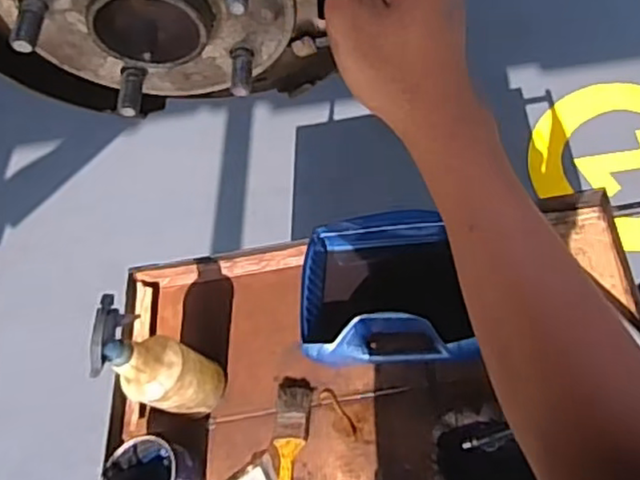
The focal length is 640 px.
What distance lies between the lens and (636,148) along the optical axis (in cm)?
183.4

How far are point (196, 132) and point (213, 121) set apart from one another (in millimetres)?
67

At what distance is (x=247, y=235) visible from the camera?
6.790 feet

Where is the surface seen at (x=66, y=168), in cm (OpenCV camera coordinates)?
(-83.4, -26.0, 230.5)

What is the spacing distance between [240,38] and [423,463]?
0.729m

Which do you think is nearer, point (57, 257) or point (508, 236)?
point (508, 236)

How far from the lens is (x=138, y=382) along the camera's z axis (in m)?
0.903

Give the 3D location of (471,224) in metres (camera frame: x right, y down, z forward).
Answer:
(0.081, -0.009, 0.332)

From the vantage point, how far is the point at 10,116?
2318 millimetres

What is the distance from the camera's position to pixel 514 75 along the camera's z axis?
2057mm

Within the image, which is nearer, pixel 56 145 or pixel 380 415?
pixel 380 415

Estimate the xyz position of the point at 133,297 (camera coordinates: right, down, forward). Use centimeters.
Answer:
(-29.0, 8.3, 112.1)

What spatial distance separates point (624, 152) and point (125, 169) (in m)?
1.632

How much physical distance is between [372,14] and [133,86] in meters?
0.172

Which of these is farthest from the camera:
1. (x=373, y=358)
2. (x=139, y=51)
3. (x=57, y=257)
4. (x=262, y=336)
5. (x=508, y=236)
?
(x=57, y=257)

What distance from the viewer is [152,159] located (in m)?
2.223

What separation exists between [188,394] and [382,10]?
78.2 cm

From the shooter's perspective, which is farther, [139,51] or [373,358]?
[373,358]

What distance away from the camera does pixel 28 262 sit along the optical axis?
225.8 cm

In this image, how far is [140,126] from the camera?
2.255 m

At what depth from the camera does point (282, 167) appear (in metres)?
2.128

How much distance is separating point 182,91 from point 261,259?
718 millimetres

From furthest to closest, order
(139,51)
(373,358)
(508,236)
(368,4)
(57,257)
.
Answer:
(57,257)
(373,358)
(139,51)
(508,236)
(368,4)
